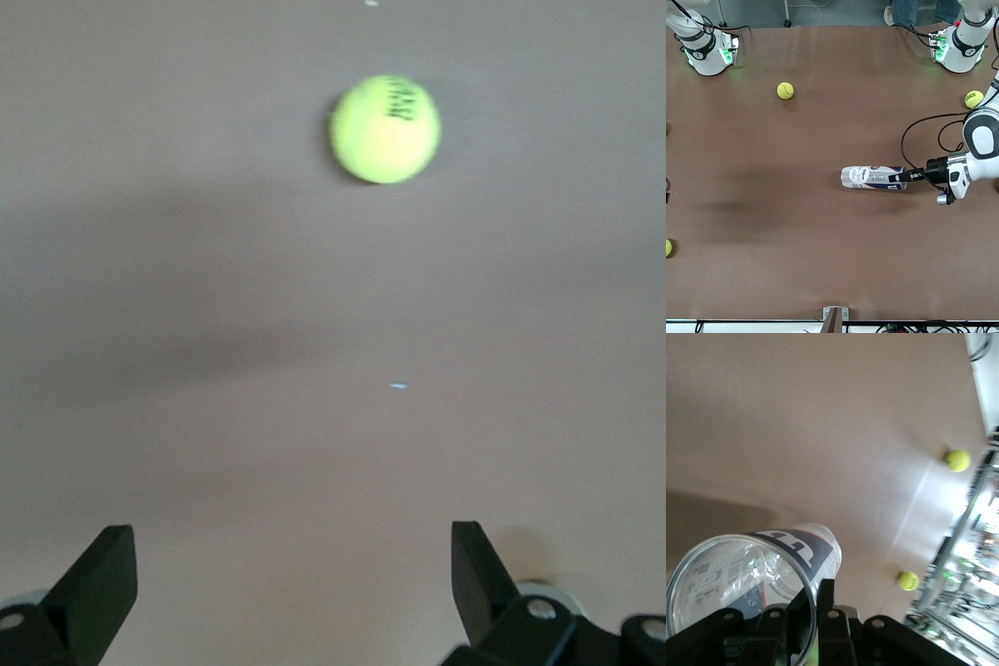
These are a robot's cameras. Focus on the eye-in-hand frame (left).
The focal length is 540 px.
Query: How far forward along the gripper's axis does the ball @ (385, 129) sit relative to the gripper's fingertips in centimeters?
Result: 18.7cm
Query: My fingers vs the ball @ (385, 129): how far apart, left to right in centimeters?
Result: right by 4.7cm
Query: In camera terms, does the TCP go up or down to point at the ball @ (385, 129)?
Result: up
